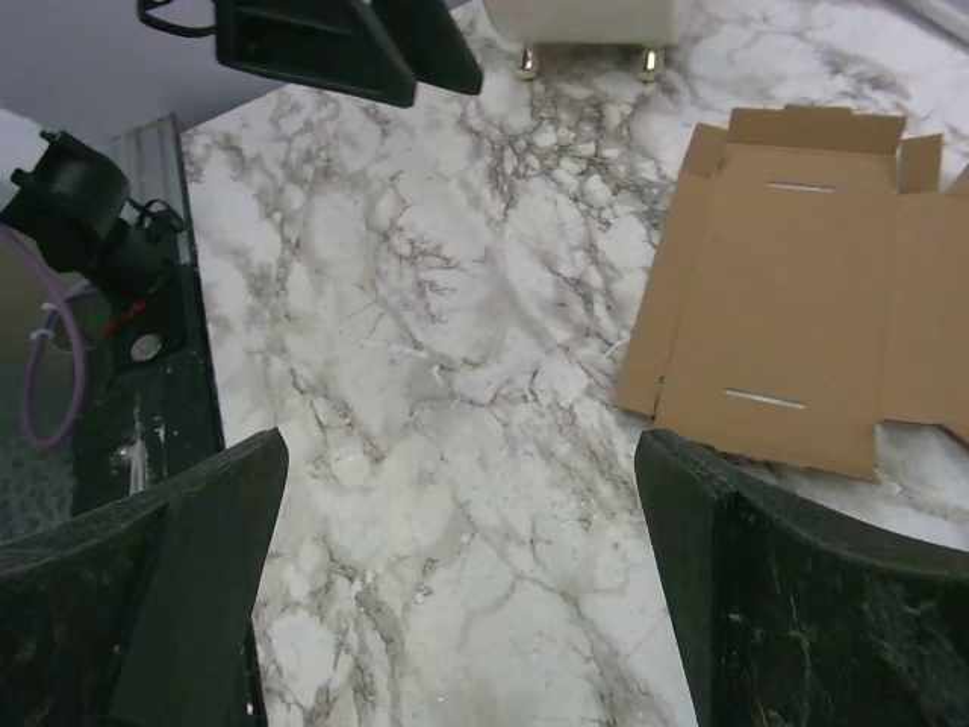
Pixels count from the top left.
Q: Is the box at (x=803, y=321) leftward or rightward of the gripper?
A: right
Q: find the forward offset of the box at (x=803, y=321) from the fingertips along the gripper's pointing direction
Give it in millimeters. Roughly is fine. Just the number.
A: 202
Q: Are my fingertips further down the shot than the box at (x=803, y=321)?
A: yes
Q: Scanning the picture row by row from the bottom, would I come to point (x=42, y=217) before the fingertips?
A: no
